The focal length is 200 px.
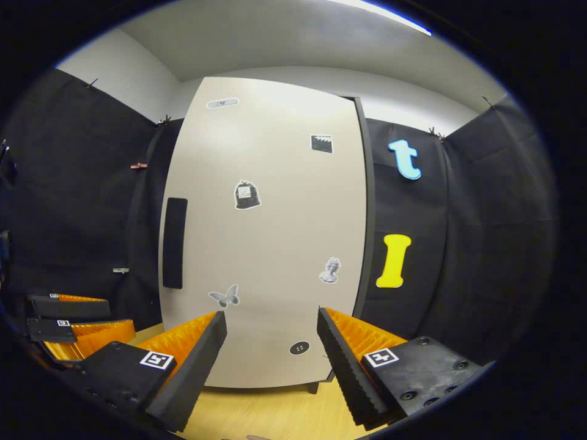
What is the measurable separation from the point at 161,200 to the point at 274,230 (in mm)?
930

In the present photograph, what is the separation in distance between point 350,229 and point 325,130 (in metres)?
0.238

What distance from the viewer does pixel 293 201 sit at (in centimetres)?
35.1

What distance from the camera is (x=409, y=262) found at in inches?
35.11

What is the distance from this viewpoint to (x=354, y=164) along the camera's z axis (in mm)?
377

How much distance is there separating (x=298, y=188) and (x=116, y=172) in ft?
3.771

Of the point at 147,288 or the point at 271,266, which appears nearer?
the point at 271,266

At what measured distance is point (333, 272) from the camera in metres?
0.353

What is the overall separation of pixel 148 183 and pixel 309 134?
1.080 metres

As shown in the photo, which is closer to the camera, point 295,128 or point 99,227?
point 295,128

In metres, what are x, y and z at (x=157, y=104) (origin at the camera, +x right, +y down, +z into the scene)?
(-1.011, -1.047, 1.004)

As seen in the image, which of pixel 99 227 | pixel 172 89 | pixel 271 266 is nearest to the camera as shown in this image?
pixel 271 266

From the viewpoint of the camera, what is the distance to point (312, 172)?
362 mm

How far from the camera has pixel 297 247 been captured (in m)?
0.346

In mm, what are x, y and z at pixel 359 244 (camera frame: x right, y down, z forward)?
(129, 53, 364)

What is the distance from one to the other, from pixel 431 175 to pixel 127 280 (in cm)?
189.3

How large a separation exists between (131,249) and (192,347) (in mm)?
1168

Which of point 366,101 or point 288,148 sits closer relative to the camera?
point 288,148

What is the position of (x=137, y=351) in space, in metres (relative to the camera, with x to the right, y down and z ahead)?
(-0.073, 0.074, 0.051)

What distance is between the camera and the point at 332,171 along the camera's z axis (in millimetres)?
368

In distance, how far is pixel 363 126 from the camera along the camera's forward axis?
38.8cm

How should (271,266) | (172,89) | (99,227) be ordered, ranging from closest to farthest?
(271,266) → (99,227) → (172,89)

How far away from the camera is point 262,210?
341 mm
